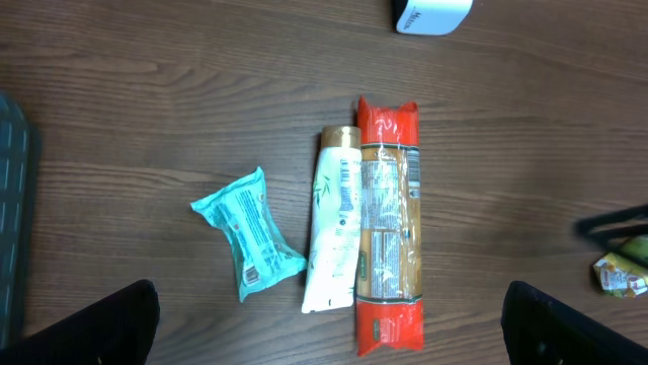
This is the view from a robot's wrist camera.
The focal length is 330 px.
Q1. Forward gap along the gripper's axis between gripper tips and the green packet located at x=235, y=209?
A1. 0.232 meters

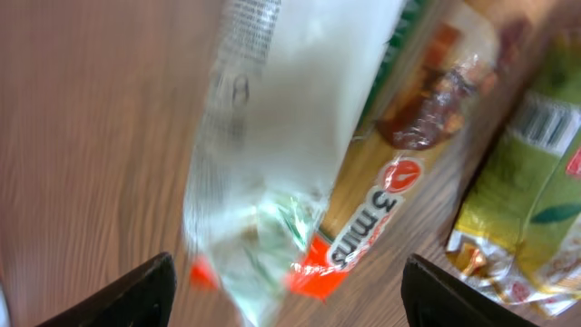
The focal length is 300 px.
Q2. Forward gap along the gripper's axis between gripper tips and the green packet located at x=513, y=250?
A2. 0.048 meters

